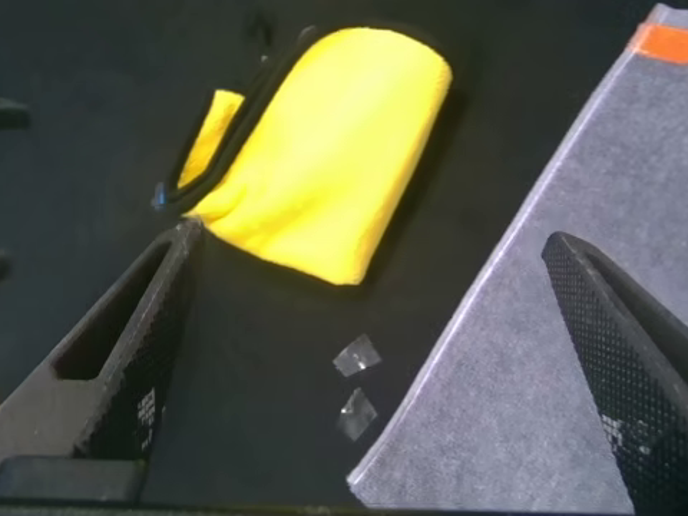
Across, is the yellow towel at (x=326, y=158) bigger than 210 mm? no
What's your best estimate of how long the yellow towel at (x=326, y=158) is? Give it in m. 0.16 m
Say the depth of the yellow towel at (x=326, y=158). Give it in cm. 28 cm
